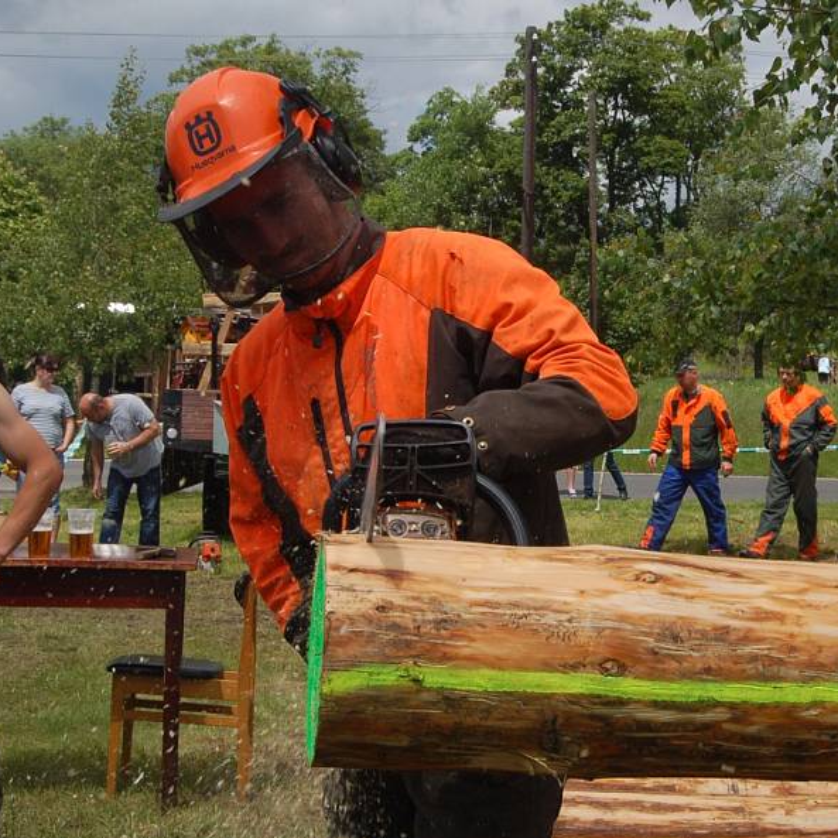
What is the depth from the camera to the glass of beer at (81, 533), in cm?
523.4
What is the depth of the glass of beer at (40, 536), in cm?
522.7
